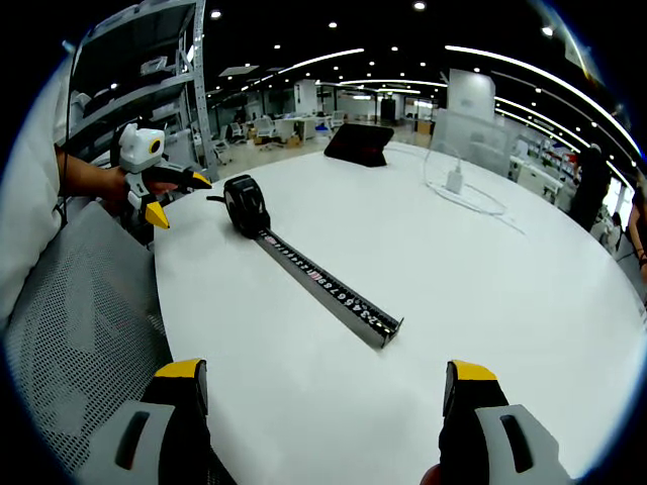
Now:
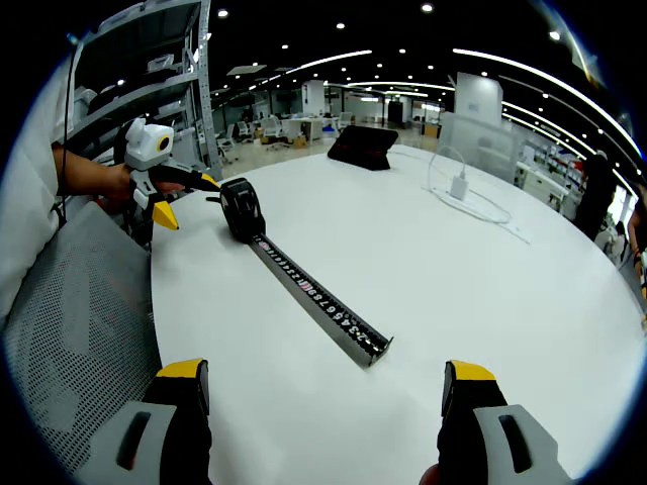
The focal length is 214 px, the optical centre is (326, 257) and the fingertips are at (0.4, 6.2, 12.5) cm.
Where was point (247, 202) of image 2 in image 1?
[252, 198]
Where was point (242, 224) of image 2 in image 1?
[247, 220]
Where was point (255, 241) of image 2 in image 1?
[261, 236]
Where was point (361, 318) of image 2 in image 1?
[371, 303]
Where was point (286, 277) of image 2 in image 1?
[295, 268]
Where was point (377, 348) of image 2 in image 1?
[389, 329]
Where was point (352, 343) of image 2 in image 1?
[364, 326]
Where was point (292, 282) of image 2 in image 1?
[302, 273]
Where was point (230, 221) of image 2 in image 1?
[235, 218]
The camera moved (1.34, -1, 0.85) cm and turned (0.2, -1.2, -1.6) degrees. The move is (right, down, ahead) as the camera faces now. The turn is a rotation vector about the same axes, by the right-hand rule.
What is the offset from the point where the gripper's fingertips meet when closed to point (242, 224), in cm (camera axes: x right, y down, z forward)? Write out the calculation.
Match in image 1: (247, 220)
Lens distortion: too large to triangulate
Estimated depth ≈ 28.3 cm
Right of the camera ≈ -11.9 cm
Down from the camera ≈ -4.6 cm
Offset = (right, down, depth) − fingertips = (-11.9, -4.6, 28.3) − (0.4, 6.2, 12.5) = (-12.3, -10.8, 15.8) cm
Would the fingertips close on that exact spot? no
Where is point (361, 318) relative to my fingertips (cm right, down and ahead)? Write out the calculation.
Match in image 1: (371, 303)
Lens distortion: small
With the camera's turn undone = (371, 303) rotated by (-0.2, 1.2, 1.6) degrees = (374, 305)
Parallax in x = 374 − 361 = 13 px
Pixels from centre = 374 − 326 = 48 px
Depth = (focal length × move right − pixels from centre × move ahead) / parallax = (214 × 1.34 − 48 × 0.85) / 13 = (286.76 − 40.8) / 13 = 245.96 / 13 = 18.9 cm
Right of the camera ≈ 3.2 cm
Down from the camera ≈ 5.6 cm
Offset = (right, down, depth) − fingertips = (3.2, 5.6, 18.9) − (0.4, 6.2, 12.5) = (2.8, -0.6, 6.4) cm
Would the fingertips close on that exact spot? no
